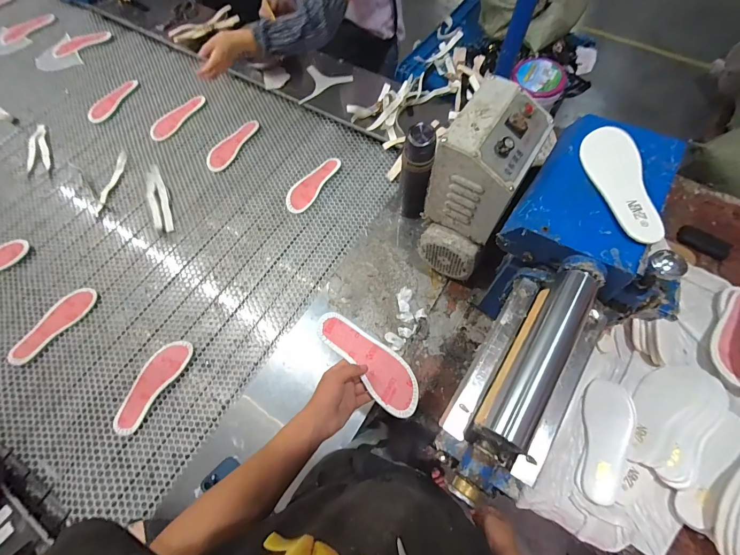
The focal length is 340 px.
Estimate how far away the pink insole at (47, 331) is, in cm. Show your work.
Edge pixels: (7, 361), (94, 290)
Real size ≈ 27.6 cm
Apparent size = sqrt((94 - 7)^2 + (361 - 290)^2) = 112 px
Depth = focal length * real size / apparent size = 340 * 27.6 / 112 = 83.8 cm
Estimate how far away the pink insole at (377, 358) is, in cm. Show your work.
Edge pixels: (324, 314), (416, 407)
Real size ≈ 22.8 cm
Apparent size = sqrt((416 - 324)^2 + (407 - 314)^2) = 131 px
Depth = focal length * real size / apparent size = 340 * 22.8 / 131 = 59.2 cm
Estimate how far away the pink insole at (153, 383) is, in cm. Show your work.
Edge pixels: (185, 341), (114, 431)
Real size ≈ 26.4 cm
Apparent size = sqrt((185 - 114)^2 + (431 - 341)^2) = 115 px
Depth = focal length * real size / apparent size = 340 * 26.4 / 115 = 78.1 cm
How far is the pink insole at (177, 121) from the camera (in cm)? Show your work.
Edge pixels: (151, 138), (204, 97)
Real size ≈ 22.3 cm
Apparent size = sqrt((204 - 151)^2 + (138 - 97)^2) = 67 px
Depth = focal length * real size / apparent size = 340 * 22.3 / 67 = 113.2 cm
